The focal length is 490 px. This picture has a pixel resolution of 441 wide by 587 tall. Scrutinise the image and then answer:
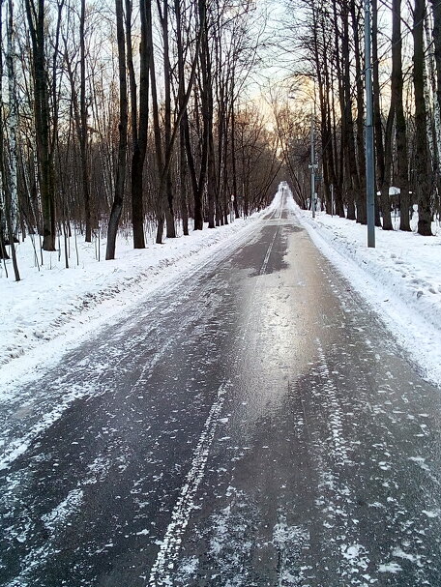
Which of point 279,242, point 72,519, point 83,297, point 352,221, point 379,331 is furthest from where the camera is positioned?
point 352,221

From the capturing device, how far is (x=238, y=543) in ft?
7.87

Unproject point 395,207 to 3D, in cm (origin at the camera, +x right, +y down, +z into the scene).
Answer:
(1722, -845, 4958)

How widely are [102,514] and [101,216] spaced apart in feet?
118

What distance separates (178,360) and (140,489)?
2.49 metres

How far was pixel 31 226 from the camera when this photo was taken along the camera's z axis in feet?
76.4

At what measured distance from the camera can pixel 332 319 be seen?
22.7 feet

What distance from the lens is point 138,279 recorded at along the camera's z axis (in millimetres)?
11077

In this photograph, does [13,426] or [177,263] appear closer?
[13,426]

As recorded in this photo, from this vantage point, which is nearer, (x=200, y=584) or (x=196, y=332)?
(x=200, y=584)

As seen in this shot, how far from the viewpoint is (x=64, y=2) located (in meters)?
17.3

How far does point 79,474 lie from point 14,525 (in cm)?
55

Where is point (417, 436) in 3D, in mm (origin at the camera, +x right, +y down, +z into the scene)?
(1388, 1012, 3471)

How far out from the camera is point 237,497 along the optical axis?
9.16 ft

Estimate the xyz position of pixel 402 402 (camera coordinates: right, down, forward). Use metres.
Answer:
(1.50, 0.90, 4.06)

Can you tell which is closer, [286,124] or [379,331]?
[379,331]

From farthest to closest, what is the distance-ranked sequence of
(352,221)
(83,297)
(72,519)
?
(352,221)
(83,297)
(72,519)

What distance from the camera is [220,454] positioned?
129 inches

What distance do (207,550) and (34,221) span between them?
101 feet

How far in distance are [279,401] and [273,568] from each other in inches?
77.4

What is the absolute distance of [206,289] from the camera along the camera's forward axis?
9854 mm

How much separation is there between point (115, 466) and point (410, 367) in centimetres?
311

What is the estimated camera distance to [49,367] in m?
5.29
